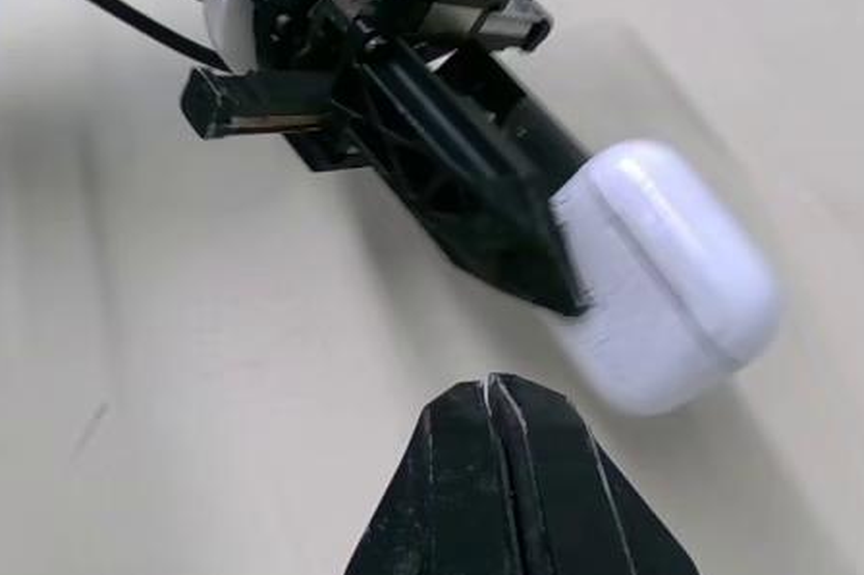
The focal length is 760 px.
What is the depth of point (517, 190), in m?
0.15
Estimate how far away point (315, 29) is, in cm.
16.4
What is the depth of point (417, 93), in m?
0.16
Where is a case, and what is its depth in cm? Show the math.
Pixel: (662, 274)
Edge pixels: (571, 178), (722, 380)
Span in pixels = sqrt((722 - 571)^2 + (380 - 178)^2) = 252 px
Real span: about 4.9 cm
Depth = focal length * real span / span in pixels = 760 * 4.9 / 252 = 14.8 cm
